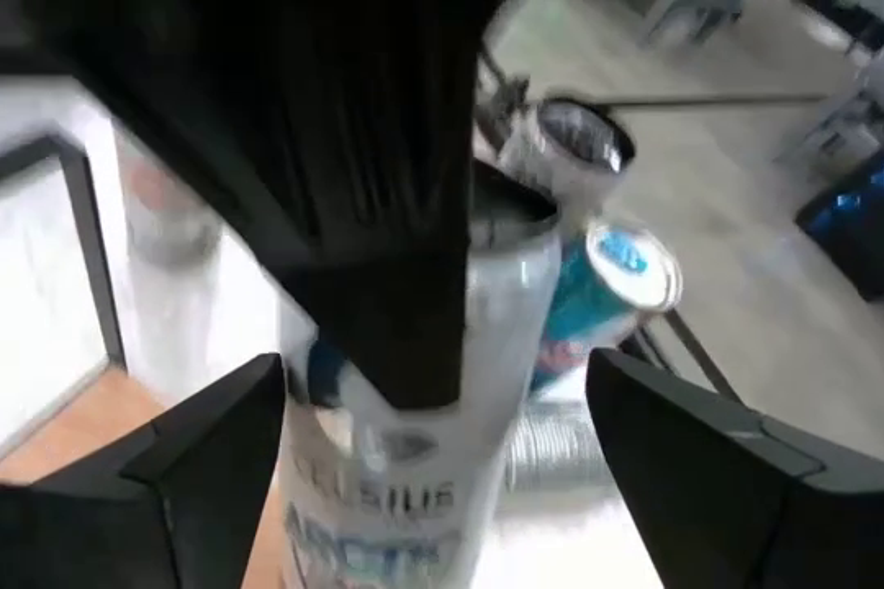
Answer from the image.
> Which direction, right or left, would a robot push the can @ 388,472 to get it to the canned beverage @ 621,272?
right
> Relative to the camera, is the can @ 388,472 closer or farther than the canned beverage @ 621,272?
closer
